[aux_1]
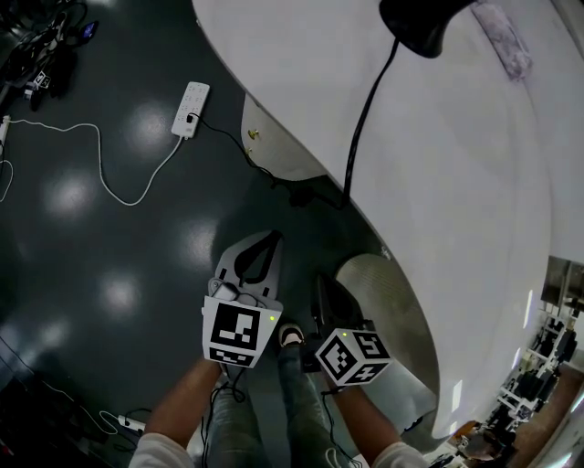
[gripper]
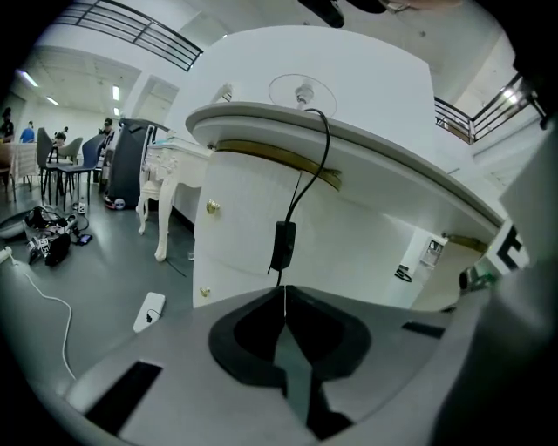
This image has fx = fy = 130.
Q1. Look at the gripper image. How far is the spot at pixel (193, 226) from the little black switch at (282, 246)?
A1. about 54.9 inches

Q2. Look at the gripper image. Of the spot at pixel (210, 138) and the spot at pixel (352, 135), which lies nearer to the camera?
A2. the spot at pixel (352, 135)

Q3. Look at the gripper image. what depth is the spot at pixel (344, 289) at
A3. about 25.0 inches

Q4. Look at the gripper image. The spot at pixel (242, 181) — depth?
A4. about 8.9 inches

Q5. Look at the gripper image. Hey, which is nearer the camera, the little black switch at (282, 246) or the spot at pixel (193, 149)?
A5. the little black switch at (282, 246)

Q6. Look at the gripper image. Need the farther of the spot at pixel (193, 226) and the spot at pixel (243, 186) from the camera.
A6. the spot at pixel (193, 226)

